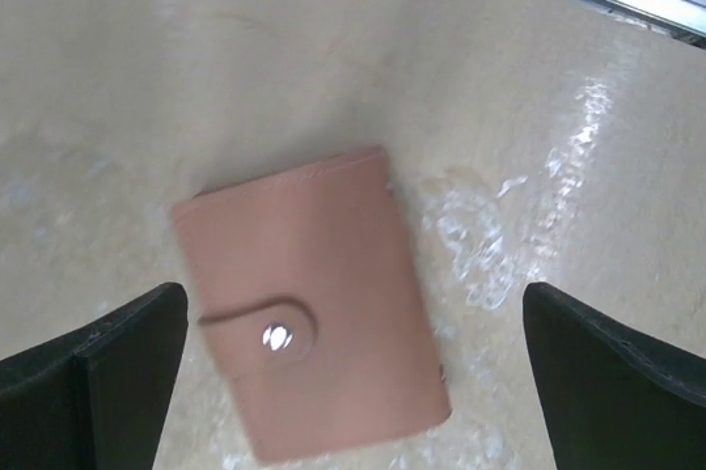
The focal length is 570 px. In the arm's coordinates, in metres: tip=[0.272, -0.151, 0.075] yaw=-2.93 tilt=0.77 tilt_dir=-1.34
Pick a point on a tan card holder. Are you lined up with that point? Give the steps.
Tan card holder: pixel (294, 237)
Spot straight below the gripper: (358, 259)
Error right in the image ≈ -0.023 m
Error up in the image ≈ 0.008 m
Image right, in the arm's axes = (cos(yaw), sin(yaw)) = (cos(-2.93), sin(-2.93)) = (-0.978, -0.210)
Image up, in the arm's axes = (-sin(yaw), cos(yaw)) = (0.210, -0.978)
Move = error right × image right + error up × image up = -0.023 × (-0.978, -0.210) + 0.008 × (0.210, -0.978) = (0.024, -0.003) m
Target = tip + move = (0.272, -0.151) + (0.024, -0.003) = (0.296, -0.154) m
Length of the move = √(0.024² + (-0.003)²) = 0.024 m
Lined up (within 0.02 m)? 0.024 ≥ 0.02, so no
